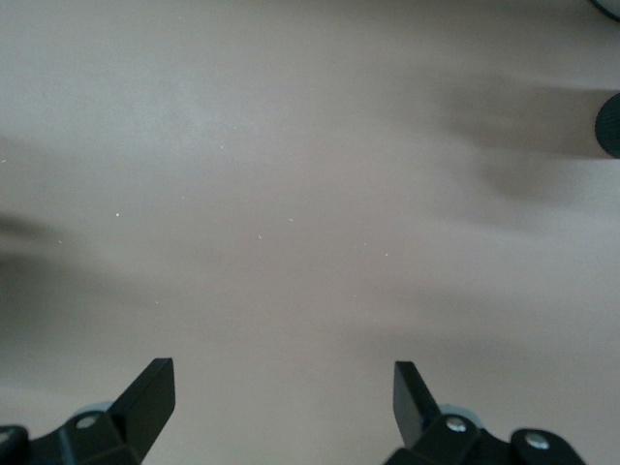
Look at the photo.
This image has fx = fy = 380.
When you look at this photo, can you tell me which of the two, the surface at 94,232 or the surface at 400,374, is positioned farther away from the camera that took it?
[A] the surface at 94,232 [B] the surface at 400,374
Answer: A
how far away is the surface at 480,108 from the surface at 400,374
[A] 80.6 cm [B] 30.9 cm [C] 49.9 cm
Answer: C
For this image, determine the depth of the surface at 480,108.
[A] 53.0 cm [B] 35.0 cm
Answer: A
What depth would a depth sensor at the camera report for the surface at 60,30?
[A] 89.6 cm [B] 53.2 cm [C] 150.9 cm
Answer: B
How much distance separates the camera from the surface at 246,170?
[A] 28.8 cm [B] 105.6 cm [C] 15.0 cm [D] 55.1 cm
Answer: D
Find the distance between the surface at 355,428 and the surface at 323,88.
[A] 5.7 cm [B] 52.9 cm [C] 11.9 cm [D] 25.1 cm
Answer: B
